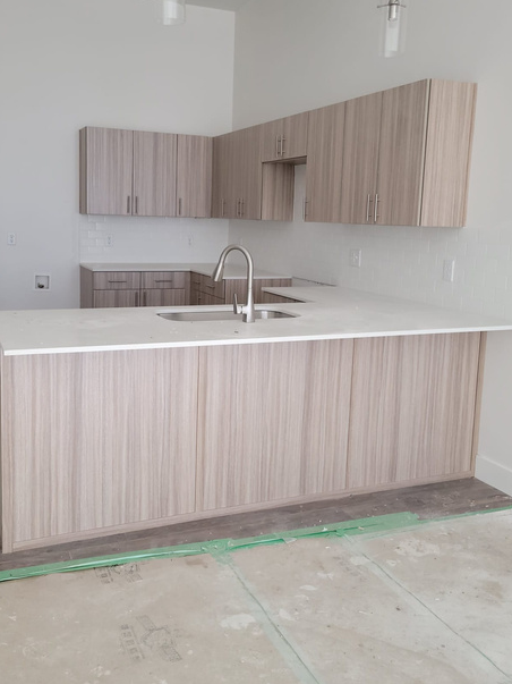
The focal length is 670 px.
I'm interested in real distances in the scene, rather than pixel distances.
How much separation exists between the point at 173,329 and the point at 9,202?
350cm

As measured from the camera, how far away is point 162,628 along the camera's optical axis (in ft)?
7.16

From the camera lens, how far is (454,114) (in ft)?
11.2

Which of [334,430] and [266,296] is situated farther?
[266,296]

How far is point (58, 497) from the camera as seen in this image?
2.69 metres

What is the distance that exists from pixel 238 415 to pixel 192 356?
35 cm

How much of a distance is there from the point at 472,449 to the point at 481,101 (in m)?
1.80

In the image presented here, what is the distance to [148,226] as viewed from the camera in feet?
20.3

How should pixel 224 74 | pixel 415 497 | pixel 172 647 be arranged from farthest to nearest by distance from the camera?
pixel 224 74, pixel 415 497, pixel 172 647

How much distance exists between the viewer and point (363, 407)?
10.7ft

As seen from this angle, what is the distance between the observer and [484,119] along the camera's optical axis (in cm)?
340

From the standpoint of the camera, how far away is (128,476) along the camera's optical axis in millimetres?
2808

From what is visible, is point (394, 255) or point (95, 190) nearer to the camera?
point (394, 255)

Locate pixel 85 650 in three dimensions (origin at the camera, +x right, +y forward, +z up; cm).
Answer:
(-52, 206, -93)

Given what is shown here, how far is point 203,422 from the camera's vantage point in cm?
291

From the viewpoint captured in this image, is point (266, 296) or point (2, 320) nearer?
point (2, 320)

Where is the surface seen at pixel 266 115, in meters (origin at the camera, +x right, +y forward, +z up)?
(0.09, 5.68, 1.94)

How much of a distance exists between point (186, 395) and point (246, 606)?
89cm

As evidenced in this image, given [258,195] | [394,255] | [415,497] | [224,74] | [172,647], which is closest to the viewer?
[172,647]

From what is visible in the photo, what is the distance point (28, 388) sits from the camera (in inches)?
101

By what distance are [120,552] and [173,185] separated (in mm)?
3906

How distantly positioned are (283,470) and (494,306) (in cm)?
135

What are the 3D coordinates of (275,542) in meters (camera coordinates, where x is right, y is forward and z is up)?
(0.08, 2.78, -0.82)
